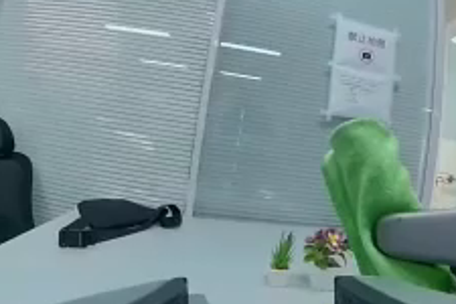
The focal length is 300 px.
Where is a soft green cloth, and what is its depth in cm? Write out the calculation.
Pixel: (365, 175)
Edges: (347, 231), (418, 200)
Size in the image = √((418 - 347)² + (231 - 200)²) = 77 px
Real size ≈ 4.6 cm
Depth = focal length · real size / size in the image = 300 · 4.6 / 77 = 17.9 cm
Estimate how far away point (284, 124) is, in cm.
129.3
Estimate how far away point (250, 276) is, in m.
0.71
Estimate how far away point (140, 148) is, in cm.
119.8
